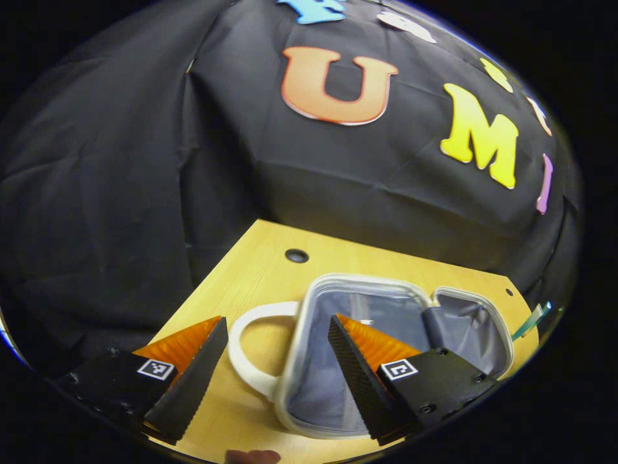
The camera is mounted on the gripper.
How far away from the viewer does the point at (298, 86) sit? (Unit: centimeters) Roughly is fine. I'd estimate 37 cm.
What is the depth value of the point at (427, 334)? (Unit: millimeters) The camera is 201 mm from the point at (427, 334).
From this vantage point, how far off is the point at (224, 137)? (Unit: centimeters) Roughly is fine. 42 cm or so.
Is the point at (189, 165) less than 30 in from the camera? yep
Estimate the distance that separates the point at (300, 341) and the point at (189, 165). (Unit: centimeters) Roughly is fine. Around 51 cm, point to point.
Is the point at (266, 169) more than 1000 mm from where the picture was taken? nope
